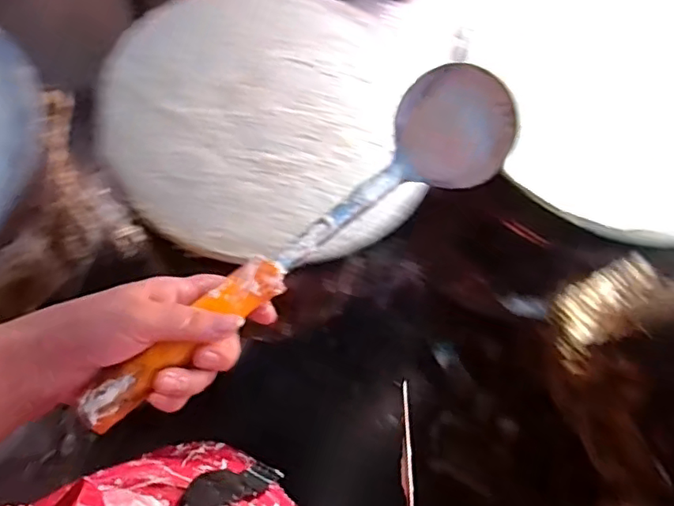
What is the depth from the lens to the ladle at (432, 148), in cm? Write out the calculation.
Edges: (102, 433), (491, 72)
True size across the line of sight ≈ 36.9 cm
Apparent size = sqrt((491 - 102)^2 + (433 - 72)^2) = 531 px
Focal length ≈ 570 px
Distance = focal length * true size / apparent size = 570 * 36.9 / 531 = 39.6 cm
